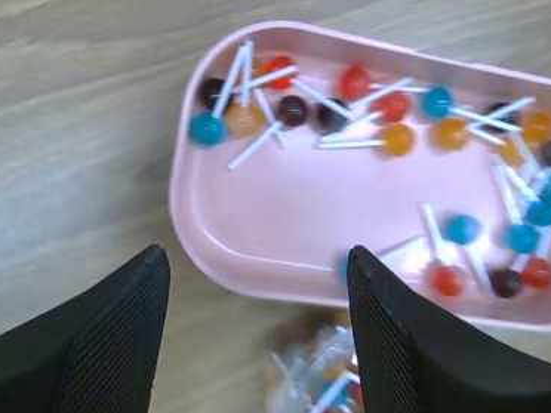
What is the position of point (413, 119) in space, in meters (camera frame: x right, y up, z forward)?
(0.063, 0.040, 0.262)

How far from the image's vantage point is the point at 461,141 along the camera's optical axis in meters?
0.257

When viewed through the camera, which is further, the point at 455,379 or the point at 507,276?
the point at 507,276

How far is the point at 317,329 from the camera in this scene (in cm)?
26.2

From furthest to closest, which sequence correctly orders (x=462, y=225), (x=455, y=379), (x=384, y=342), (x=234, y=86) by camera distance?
(x=462, y=225), (x=234, y=86), (x=384, y=342), (x=455, y=379)

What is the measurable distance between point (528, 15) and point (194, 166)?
176 millimetres

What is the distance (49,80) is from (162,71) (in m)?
0.046

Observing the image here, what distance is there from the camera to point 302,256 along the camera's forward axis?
0.259m

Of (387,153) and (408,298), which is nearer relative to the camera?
(408,298)

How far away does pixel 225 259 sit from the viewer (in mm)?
251

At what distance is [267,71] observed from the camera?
0.236 m

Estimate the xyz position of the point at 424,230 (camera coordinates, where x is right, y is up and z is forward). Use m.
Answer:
(0.069, -0.011, 0.267)

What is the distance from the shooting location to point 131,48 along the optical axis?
0.790 feet

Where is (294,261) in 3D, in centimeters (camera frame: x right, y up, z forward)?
(0.8, -2.4, 25.9)

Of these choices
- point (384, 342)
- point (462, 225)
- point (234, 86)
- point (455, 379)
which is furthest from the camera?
point (462, 225)

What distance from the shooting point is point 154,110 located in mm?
244

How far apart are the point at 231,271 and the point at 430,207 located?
0.316 ft

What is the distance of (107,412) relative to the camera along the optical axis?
0.096 meters

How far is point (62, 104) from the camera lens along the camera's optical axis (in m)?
0.237

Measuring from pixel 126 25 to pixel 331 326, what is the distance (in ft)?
0.516

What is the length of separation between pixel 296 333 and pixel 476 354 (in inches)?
7.23

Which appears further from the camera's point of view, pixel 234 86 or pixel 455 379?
pixel 234 86

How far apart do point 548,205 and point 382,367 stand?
20.4 cm
